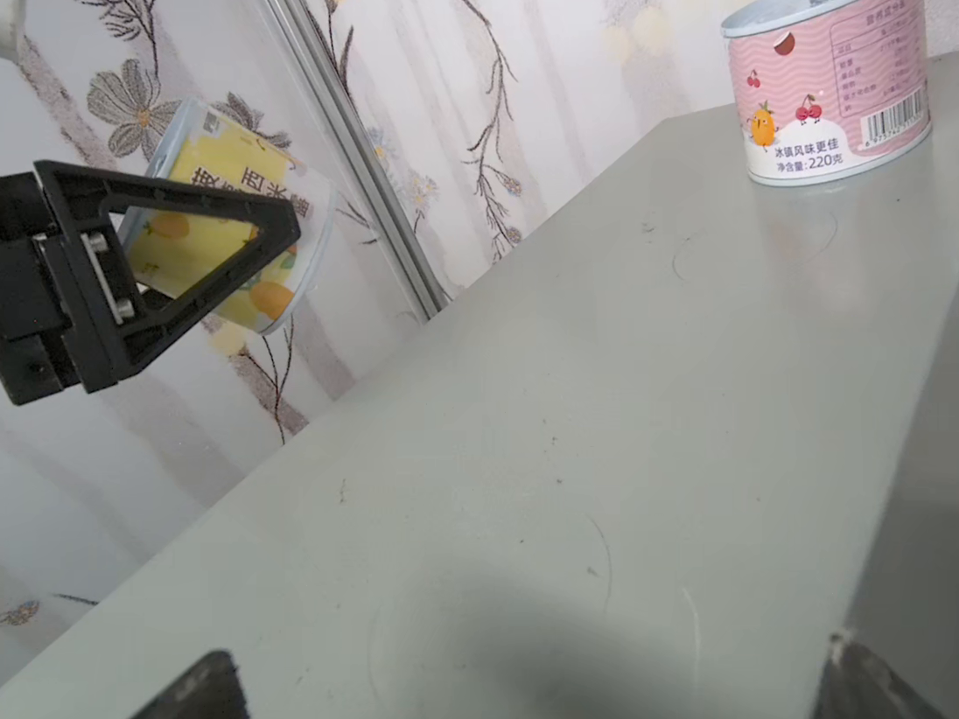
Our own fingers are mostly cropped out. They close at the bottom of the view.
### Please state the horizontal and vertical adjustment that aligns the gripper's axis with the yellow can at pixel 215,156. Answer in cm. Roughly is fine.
To center the yellow can at pixel 215,156 on the tool axis, the gripper moves 12 centimetres to the left and 5 centimetres up.

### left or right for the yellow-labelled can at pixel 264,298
Left, judging by the image.

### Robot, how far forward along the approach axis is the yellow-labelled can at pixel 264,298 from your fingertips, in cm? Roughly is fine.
Around 17 centimetres forward.

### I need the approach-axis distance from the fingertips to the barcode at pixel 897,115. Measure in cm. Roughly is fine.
Looks like 18 centimetres.

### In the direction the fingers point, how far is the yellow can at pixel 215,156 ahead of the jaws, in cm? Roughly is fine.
Approx. 17 centimetres.

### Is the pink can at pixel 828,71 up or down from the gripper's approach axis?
In the end effector's frame, pointing straight at the pink can at pixel 828,71 requires the gripper to move up.

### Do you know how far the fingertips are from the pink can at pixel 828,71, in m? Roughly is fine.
About 0.23 metres from the pink can at pixel 828,71.

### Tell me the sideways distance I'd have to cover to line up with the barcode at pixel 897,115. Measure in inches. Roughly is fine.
6 inches to the right or so.

